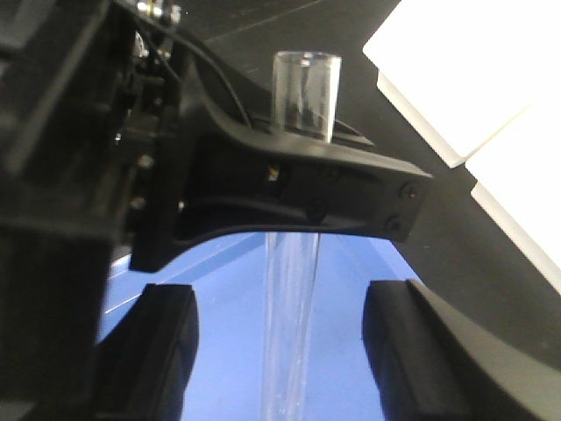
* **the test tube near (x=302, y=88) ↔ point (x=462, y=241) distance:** 316 millimetres.
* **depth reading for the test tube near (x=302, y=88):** 131 millimetres.
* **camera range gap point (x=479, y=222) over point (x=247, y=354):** 65 millimetres.
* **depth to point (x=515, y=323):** 360 millimetres.
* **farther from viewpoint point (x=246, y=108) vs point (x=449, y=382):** Point (x=246, y=108).
